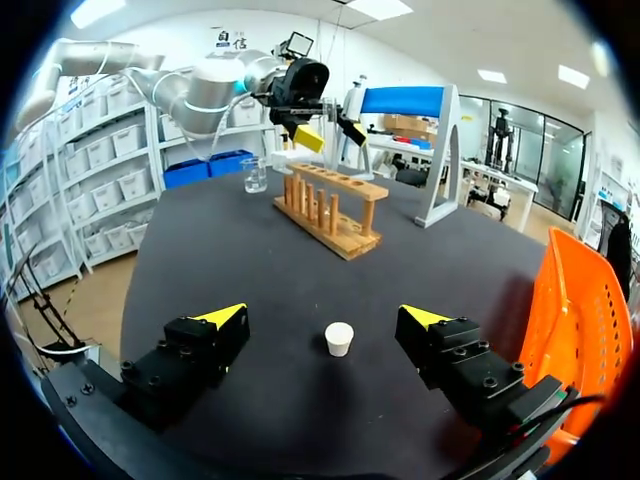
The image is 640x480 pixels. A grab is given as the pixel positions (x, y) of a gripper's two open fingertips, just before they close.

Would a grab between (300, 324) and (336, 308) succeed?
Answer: No

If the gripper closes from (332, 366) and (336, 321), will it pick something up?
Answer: Yes

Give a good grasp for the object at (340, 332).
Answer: [[313, 341], [363, 343]]

